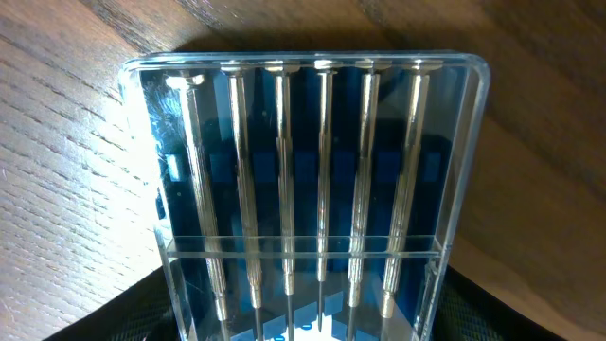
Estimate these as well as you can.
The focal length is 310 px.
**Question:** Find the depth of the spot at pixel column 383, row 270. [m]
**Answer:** 0.070m

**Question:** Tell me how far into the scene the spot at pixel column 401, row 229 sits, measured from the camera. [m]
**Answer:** 0.068m

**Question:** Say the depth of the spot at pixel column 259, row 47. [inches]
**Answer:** 2.8in

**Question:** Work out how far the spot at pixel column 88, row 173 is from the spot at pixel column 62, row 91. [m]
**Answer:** 0.023m

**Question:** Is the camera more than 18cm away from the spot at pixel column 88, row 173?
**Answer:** Nope

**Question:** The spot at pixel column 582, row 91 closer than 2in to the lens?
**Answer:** Nope

